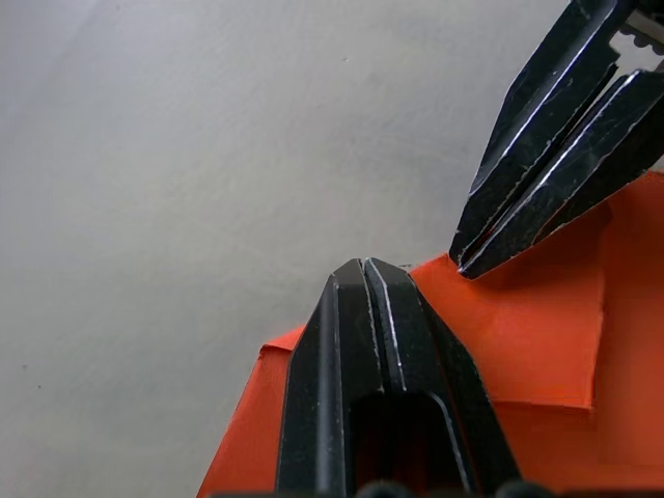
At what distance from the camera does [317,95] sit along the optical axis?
13.7 cm

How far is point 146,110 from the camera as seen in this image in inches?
5.76

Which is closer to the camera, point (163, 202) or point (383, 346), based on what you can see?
point (383, 346)

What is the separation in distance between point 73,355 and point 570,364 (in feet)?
0.41

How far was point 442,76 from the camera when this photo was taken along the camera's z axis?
0.13 m

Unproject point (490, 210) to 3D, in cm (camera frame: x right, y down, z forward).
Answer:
(3.5, -0.8, 9.0)

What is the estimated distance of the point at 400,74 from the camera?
134 mm

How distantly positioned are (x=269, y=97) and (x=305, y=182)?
3.9 cm

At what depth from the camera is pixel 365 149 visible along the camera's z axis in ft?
0.41

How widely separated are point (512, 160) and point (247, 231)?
0.235ft

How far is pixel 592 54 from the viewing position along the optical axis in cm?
8.0

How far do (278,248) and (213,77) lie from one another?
76 mm

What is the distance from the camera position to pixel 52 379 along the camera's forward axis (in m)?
0.11

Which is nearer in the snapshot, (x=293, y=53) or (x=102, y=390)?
(x=102, y=390)

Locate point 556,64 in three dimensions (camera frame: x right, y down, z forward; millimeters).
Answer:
(47, -38, 84)

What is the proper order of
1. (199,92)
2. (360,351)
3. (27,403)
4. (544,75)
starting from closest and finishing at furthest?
1. (360,351)
2. (544,75)
3. (27,403)
4. (199,92)

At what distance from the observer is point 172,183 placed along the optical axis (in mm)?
130

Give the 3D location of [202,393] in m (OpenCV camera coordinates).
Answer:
(-0.031, 0.035, 0.098)

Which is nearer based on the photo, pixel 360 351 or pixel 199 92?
pixel 360 351

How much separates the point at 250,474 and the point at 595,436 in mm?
67

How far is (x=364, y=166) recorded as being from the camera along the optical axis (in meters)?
0.12

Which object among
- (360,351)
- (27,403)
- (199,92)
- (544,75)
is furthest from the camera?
(199,92)

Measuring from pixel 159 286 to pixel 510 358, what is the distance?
0.09 metres
